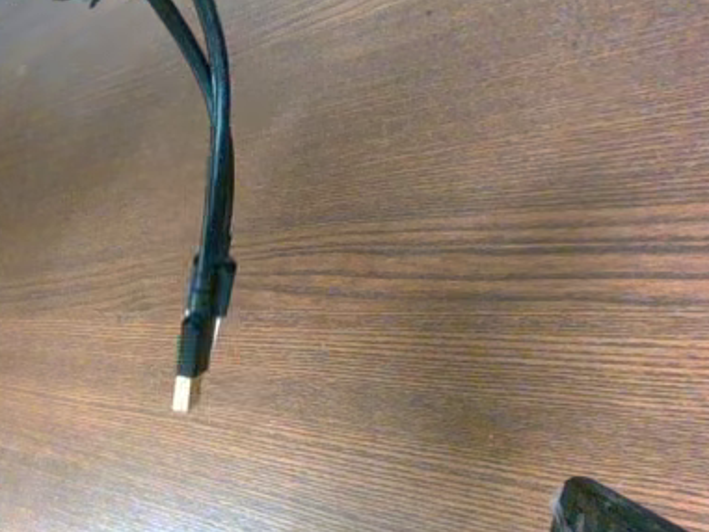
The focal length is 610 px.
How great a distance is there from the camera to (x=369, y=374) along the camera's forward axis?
0.27m

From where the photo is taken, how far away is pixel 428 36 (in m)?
0.32

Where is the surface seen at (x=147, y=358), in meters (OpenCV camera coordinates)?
(-0.123, 0.055, 0.346)

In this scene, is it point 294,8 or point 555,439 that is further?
point 294,8

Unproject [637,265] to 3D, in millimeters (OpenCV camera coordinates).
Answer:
(99, 0, 230)

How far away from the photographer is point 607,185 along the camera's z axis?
245mm

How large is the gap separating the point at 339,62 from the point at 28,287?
29.9 cm

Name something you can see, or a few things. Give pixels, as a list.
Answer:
- single plug (196, 367)

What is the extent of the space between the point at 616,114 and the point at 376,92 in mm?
118

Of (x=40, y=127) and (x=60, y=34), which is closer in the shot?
(x=40, y=127)

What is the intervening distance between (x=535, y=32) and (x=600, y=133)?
63mm

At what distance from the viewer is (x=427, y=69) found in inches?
12.19

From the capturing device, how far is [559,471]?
0.718ft

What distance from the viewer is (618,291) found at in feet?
0.76

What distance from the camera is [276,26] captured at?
386 mm

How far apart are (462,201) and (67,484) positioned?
285mm

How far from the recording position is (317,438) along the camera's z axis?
0.27m

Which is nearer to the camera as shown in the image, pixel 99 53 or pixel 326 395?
pixel 326 395
